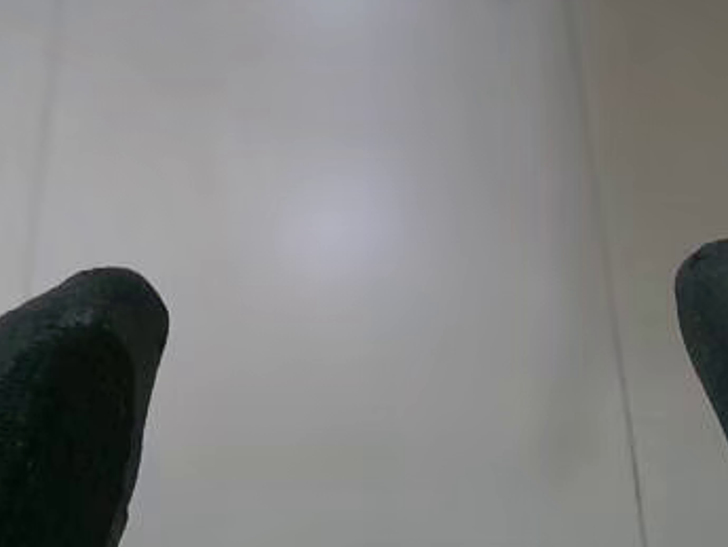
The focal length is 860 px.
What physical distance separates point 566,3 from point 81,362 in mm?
811

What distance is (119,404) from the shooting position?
8.3 cm

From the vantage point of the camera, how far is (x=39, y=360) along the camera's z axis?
0.074 m

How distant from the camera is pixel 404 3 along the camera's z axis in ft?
2.703

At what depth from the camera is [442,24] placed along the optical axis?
81.9cm

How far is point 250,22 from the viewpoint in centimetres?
83.6

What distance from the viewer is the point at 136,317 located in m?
0.091

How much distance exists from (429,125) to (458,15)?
11.3 centimetres

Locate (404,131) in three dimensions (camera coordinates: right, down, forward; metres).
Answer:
(0.039, -0.134, 0.810)

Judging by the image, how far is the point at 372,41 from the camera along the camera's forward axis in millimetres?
822

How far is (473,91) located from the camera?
0.808 metres

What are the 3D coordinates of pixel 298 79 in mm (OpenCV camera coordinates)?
(-62, -188, 822)

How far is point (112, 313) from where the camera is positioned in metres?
0.085

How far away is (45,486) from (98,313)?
0.77 inches

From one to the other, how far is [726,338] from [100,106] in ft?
2.678

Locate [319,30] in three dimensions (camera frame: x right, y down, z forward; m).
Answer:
(-0.042, -0.237, 0.828)
